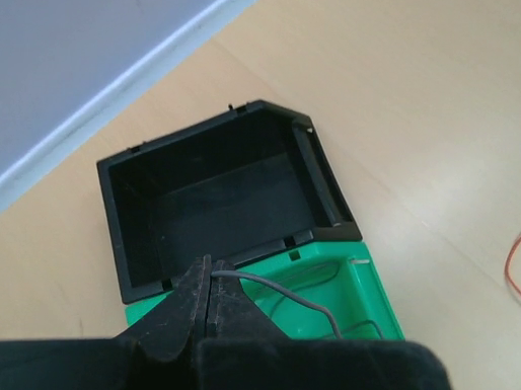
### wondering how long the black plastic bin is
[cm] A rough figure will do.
around 18 centimeters

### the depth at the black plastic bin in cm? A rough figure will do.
around 37 centimeters

